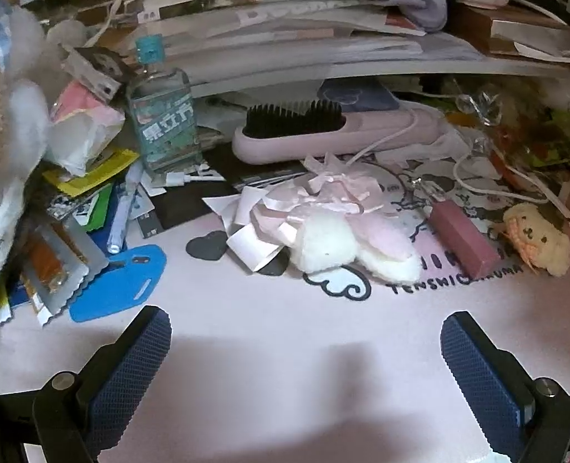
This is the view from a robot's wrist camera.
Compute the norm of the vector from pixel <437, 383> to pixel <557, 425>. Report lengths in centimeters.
10.7 cm
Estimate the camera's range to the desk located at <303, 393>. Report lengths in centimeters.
14.7 cm
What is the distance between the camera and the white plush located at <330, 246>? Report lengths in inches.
7.2 in
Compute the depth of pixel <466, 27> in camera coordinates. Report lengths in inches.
11.9 in
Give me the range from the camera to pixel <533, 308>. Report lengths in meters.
0.173 m
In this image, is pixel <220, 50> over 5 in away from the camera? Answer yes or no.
yes
